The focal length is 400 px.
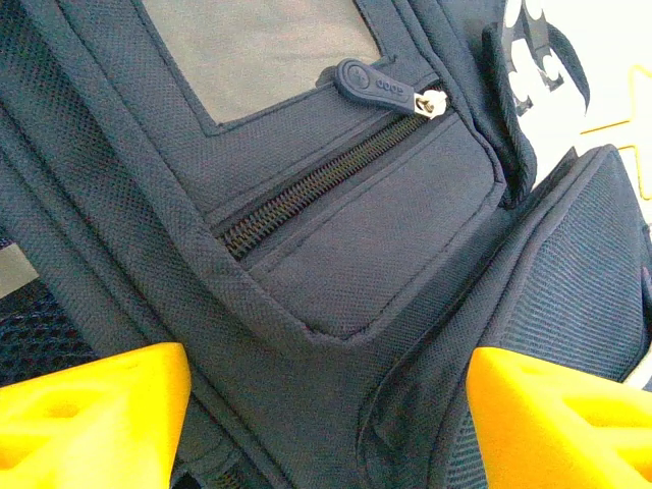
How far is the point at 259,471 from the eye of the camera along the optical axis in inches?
4.02

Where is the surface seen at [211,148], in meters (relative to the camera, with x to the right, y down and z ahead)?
(-0.027, -0.022, 0.094)

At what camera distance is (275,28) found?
4.65 inches

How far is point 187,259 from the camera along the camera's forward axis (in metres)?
0.088

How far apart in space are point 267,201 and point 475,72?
11.2 cm

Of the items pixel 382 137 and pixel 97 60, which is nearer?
pixel 97 60

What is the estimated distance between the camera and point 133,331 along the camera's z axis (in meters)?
0.091

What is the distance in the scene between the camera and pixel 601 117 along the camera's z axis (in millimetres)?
428

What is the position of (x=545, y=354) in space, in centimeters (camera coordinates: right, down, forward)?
(7.8, 3.9, 13.9)

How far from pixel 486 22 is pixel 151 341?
181mm

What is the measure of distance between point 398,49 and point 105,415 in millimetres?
142

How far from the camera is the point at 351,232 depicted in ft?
0.363

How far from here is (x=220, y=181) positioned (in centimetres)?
9.4

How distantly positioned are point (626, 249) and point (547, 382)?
172 mm

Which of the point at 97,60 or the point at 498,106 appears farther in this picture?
the point at 498,106

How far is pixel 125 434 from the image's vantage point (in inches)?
2.66

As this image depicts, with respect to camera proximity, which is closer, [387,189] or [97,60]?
[97,60]
